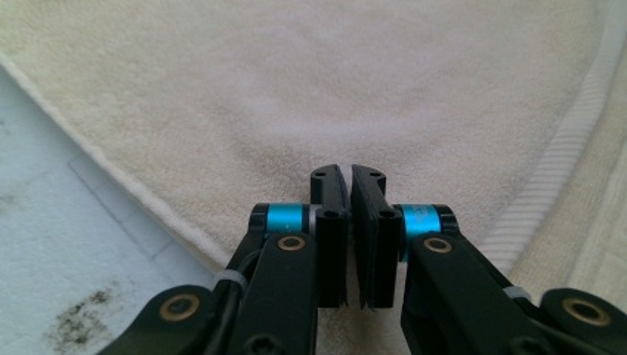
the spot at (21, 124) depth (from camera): 6.5 inches.
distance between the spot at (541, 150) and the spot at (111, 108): 8.7 inches.
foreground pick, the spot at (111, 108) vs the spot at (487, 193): The spot at (487, 193).
